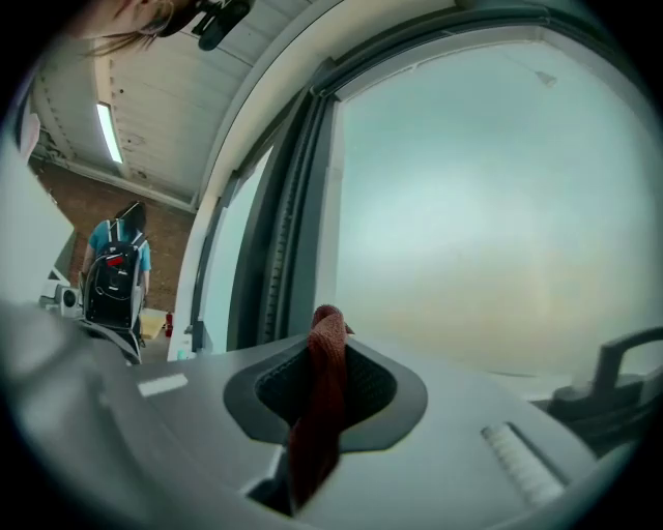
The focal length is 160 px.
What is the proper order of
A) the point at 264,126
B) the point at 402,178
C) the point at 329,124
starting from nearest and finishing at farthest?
the point at 402,178 → the point at 329,124 → the point at 264,126

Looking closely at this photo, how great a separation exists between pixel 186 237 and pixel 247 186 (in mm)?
2707

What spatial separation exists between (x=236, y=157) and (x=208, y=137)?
1.947 feet

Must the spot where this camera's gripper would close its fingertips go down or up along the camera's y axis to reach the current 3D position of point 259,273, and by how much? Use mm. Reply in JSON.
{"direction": "up", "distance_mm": 31}

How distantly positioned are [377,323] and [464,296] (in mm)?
108

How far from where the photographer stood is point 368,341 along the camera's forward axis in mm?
194

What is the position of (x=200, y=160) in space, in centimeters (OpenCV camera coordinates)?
(-203.6, -155.7, 177.2)

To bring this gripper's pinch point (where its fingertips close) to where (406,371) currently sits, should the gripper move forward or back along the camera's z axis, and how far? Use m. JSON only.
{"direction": "back", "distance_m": 0.044}

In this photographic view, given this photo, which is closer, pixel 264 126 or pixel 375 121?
pixel 375 121

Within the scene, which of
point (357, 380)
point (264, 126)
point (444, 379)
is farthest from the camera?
point (264, 126)

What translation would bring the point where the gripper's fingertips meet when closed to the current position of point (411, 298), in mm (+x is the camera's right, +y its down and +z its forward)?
(103, -8, 65)

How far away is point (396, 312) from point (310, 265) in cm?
16.3

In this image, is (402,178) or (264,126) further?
(264,126)

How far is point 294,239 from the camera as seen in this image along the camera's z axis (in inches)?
10.47

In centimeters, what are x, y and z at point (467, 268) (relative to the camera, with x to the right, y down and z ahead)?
(14.6, 0.9, 13.6)

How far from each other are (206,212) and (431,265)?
2.983 meters

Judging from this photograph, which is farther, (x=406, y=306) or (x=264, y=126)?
(x=264, y=126)

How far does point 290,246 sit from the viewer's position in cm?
25.8

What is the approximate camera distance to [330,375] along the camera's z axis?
83mm

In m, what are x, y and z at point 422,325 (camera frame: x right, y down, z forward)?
(0.103, 0.074, 0.155)

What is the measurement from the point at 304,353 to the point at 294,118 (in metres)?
0.519

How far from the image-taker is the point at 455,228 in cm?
15.2

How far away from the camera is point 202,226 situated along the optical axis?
2.052 m

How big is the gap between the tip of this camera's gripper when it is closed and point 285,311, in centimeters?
15.0

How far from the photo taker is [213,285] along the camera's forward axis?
1.211 m

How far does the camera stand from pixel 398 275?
0.189 m

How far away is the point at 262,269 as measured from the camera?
0.255m
